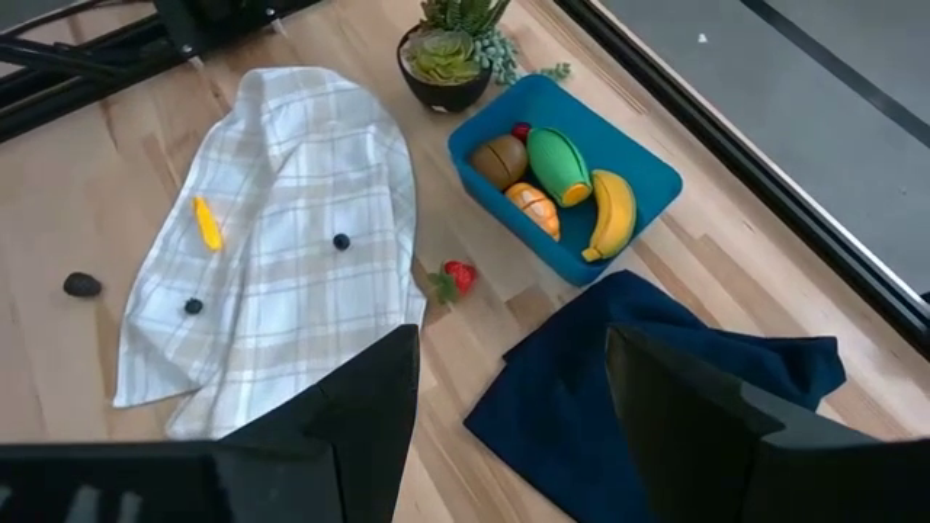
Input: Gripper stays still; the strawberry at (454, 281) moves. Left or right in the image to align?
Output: Right.
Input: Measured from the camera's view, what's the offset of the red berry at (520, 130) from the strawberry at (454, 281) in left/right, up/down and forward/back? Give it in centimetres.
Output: Right 6.6 centimeters; up 15.3 centimeters; forward 7.0 centimeters.
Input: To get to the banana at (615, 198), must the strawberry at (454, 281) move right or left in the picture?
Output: Right.
